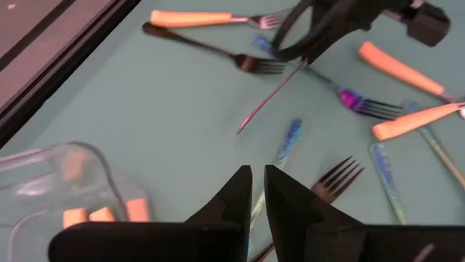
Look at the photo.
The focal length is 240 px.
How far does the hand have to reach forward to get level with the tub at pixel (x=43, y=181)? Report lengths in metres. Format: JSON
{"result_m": 0.131}
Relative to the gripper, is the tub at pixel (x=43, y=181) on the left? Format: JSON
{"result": true}
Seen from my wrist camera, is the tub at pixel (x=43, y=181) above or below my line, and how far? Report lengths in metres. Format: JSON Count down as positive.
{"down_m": 0.085}
